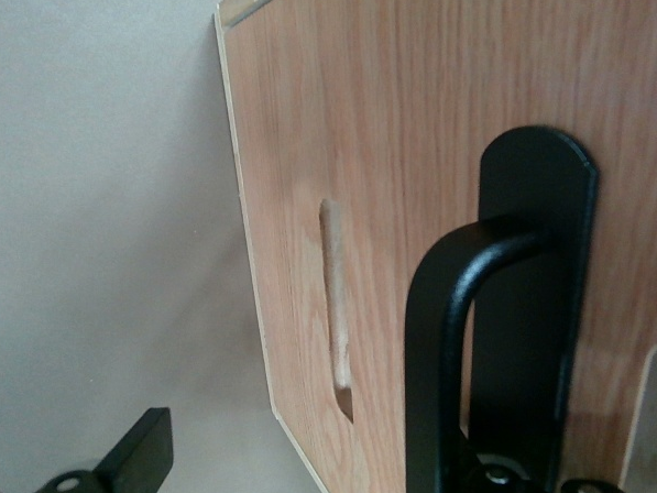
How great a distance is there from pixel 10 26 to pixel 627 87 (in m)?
0.305

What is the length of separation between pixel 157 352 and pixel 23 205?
5.55 inches

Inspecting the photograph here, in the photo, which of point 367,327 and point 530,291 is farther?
point 367,327

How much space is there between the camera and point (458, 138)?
122mm

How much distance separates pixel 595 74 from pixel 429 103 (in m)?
0.051

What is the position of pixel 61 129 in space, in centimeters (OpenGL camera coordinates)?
(-16.9, 7.4, -26.8)

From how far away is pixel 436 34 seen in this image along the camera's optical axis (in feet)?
0.399

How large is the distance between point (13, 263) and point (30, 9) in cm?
15.4

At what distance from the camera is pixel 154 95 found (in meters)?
0.288

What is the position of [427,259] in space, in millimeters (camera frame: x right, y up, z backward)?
(24, -3, -103)

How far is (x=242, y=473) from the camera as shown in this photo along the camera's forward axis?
40.2cm

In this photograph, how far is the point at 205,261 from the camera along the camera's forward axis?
33.3cm

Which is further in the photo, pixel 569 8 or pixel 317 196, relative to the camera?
pixel 317 196

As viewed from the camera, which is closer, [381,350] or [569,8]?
[569,8]

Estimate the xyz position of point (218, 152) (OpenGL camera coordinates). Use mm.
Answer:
(-82, 70, -317)

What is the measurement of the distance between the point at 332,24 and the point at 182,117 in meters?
0.166

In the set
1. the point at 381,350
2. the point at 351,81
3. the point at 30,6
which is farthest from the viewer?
the point at 30,6

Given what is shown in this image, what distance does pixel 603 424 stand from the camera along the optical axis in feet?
0.323

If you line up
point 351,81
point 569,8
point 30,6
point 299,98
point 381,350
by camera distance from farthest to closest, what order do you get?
point 30,6, point 299,98, point 381,350, point 351,81, point 569,8

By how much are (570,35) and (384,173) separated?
3.04 inches

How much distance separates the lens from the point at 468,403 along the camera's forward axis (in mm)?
134

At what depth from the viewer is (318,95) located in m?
0.191

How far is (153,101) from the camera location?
289 mm
